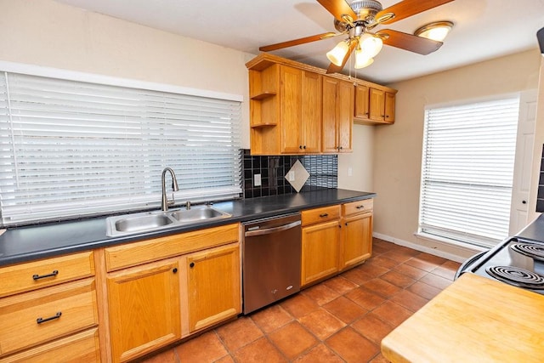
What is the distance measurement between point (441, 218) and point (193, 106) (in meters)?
3.35

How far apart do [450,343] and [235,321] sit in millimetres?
1751

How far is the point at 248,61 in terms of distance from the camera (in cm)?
253

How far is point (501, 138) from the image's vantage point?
271 centimetres

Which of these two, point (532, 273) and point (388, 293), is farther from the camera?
point (388, 293)

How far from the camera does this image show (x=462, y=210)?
3.09 m

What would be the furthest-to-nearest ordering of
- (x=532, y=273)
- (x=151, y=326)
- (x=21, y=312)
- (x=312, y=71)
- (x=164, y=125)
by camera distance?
(x=312, y=71), (x=164, y=125), (x=151, y=326), (x=21, y=312), (x=532, y=273)

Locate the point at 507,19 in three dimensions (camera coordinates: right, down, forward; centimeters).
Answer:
(181, -124, 190)

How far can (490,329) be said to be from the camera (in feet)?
2.22

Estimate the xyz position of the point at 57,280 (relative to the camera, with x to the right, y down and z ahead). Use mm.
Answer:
(-1146, 526, 1324)

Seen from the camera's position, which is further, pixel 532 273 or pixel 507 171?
pixel 507 171

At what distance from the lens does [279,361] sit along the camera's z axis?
1637 mm

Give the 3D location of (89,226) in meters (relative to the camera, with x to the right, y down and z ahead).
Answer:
(-1.23, 0.30, 1.68)

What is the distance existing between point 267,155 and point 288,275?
50.3 inches

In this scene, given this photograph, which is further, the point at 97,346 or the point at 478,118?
the point at 478,118

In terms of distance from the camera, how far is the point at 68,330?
4.49 ft

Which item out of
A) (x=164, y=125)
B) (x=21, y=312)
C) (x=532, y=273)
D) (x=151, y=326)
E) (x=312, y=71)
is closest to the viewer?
(x=532, y=273)

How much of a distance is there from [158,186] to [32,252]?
0.99 meters

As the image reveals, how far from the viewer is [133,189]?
6.75ft

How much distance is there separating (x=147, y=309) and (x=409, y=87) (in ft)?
12.8

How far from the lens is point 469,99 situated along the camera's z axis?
2.89 meters

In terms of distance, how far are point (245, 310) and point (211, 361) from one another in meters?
0.45

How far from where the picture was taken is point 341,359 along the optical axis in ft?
5.41
